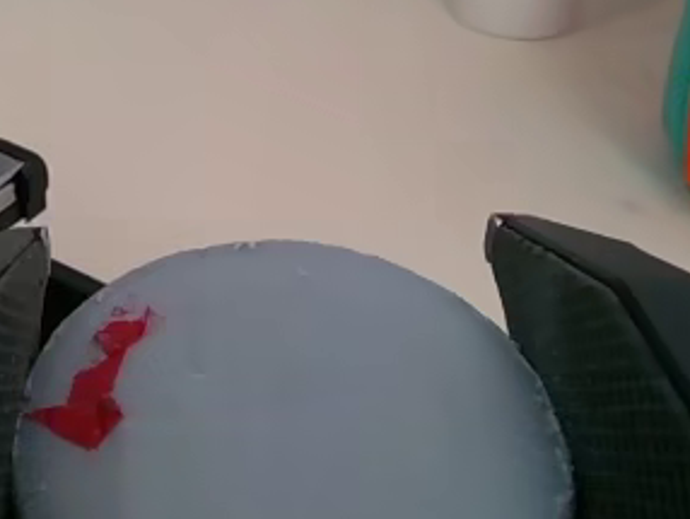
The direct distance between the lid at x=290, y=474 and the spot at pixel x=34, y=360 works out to 0.029 m.
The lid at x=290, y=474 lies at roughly 0.081 m from the camera.
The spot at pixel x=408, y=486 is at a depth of 0.082 m.
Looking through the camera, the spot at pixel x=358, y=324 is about 0.094 m away.
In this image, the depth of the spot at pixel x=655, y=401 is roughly 0.075 m.
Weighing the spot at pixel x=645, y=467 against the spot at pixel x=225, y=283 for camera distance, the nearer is the spot at pixel x=645, y=467.
